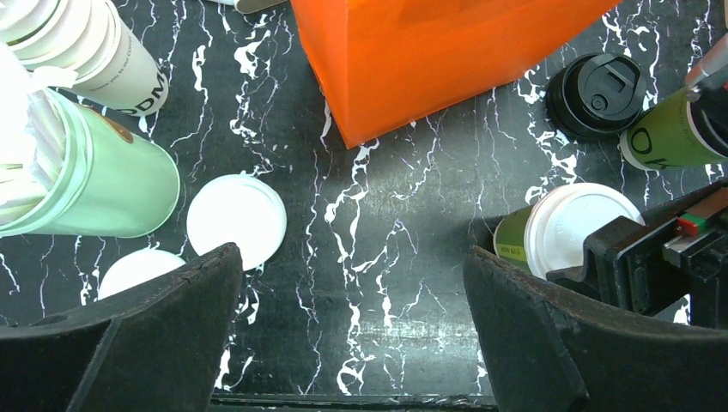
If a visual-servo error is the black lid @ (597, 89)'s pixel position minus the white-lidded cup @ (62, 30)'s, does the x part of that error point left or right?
right
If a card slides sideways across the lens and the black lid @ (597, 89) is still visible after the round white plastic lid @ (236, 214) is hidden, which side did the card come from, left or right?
left
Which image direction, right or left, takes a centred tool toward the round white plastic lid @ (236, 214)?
left
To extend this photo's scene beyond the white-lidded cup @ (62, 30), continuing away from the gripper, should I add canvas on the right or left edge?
left
